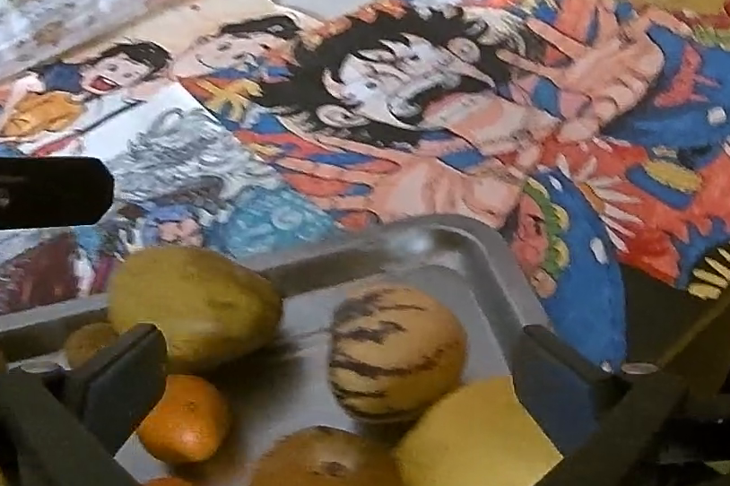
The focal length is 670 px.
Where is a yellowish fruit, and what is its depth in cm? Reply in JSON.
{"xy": [214, 310], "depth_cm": 25.7}
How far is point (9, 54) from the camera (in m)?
0.511
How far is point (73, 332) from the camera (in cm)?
29.6
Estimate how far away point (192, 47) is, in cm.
55.5
